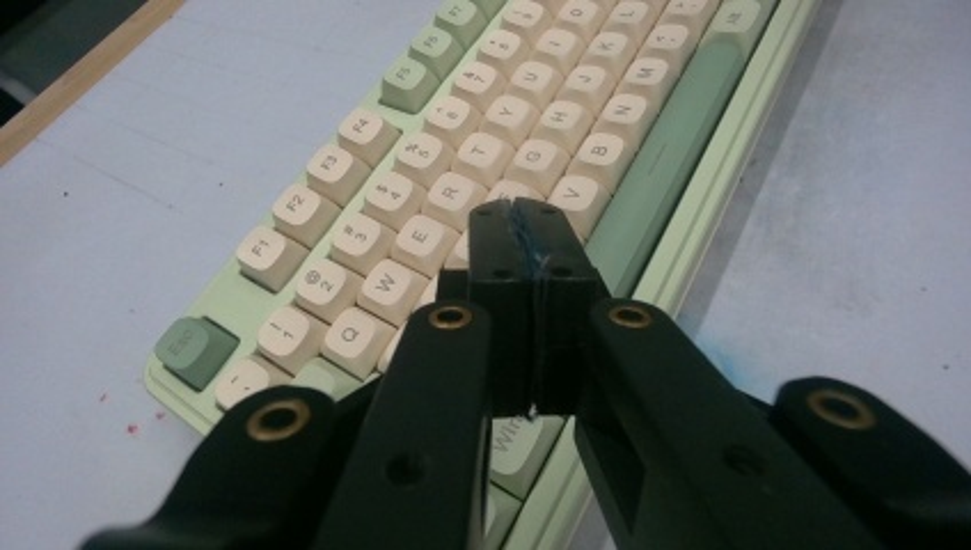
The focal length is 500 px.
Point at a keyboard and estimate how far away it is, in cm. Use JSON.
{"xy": [578, 104], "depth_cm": 17.3}
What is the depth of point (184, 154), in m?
0.267
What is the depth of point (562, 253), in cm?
9.2
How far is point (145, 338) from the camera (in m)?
0.209
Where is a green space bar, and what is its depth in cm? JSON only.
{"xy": [628, 232], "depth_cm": 14.6}
